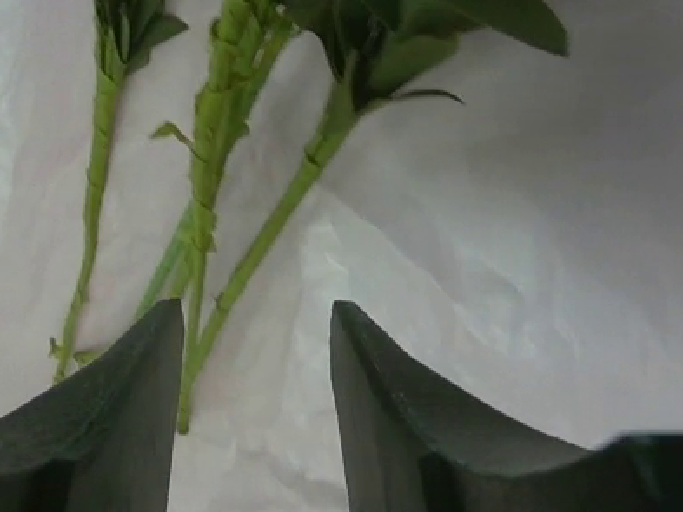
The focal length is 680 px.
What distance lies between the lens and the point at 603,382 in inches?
7.15

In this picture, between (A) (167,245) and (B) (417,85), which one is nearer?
(B) (417,85)

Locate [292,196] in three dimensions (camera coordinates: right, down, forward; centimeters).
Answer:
(-1.3, -1.5, 17.5)

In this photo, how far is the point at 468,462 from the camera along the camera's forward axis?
6.6 centimetres

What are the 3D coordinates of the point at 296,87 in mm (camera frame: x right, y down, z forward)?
(-14, -50, 199)

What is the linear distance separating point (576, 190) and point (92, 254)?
188 millimetres

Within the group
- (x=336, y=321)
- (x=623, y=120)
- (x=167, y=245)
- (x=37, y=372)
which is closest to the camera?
(x=336, y=321)

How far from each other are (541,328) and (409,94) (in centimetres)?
7.1

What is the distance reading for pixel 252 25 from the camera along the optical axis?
0.468 feet

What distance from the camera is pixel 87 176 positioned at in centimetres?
25.5

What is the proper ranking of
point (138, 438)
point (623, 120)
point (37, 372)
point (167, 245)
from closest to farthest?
1. point (138, 438)
2. point (623, 120)
3. point (167, 245)
4. point (37, 372)

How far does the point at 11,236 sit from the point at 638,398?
253mm

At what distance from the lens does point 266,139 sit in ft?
0.689

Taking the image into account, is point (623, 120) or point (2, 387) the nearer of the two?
point (623, 120)

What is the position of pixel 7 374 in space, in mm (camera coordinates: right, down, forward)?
(-168, 60, 327)

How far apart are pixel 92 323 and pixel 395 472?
0.235 metres

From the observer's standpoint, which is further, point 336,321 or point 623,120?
point 623,120

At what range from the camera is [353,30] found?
13.7 cm

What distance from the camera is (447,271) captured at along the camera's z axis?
194 millimetres

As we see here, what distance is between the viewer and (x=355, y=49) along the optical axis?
0.449 feet

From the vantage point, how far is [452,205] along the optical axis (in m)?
0.187

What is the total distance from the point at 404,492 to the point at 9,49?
25.0cm

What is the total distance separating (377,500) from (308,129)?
131mm
